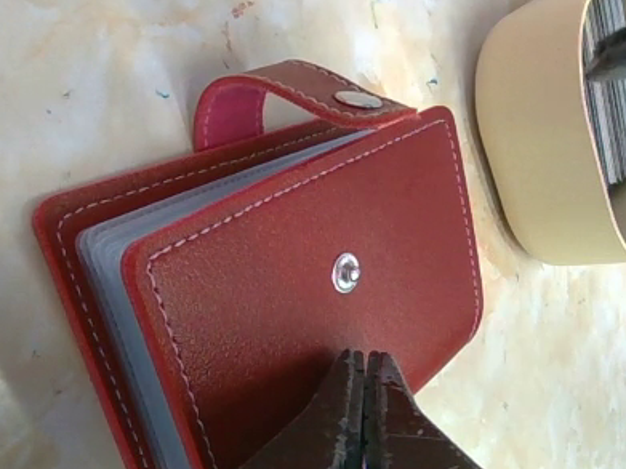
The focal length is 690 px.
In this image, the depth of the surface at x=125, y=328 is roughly 11.9 cm.
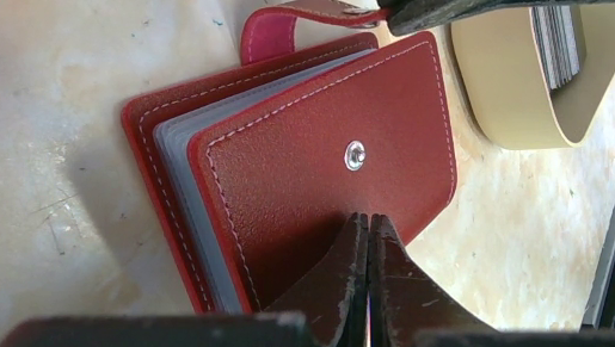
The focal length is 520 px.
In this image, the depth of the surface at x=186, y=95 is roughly 13.9 cm.
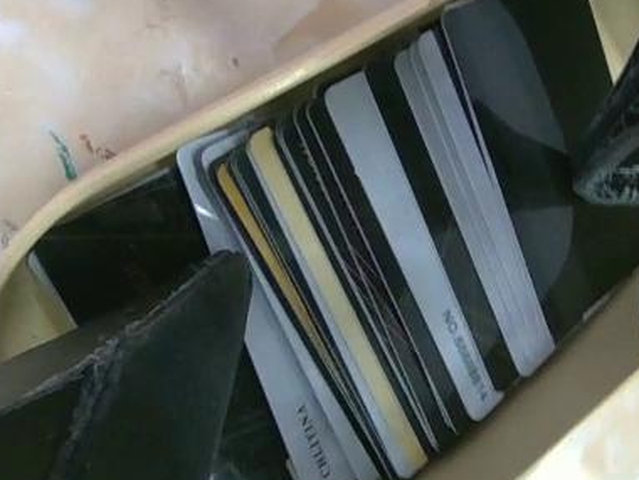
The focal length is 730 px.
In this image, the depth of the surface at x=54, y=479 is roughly 8.4 cm.
